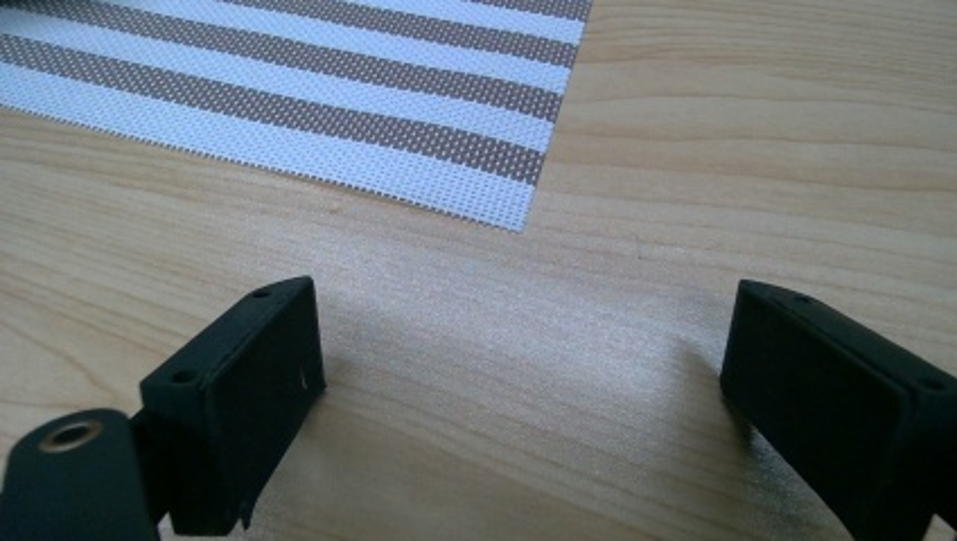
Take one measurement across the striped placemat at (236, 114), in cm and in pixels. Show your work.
Physical size ≈ 14.6 cm
Edge pixels: (37, 114), (556, 114)
Size in the image = 556 - 37 = 519 px
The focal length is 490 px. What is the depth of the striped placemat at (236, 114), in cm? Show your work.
Depth = focal length · physical size / size in the image = 490 · 14.6 / 519 = 13.8 cm
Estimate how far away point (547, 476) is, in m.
0.092
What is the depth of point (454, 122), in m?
0.134
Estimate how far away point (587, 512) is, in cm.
8.9
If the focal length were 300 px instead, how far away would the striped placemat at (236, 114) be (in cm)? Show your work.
Depth = focal length · physical size / size in the image = 300 · 14.6 / 519 = 8.4 cm
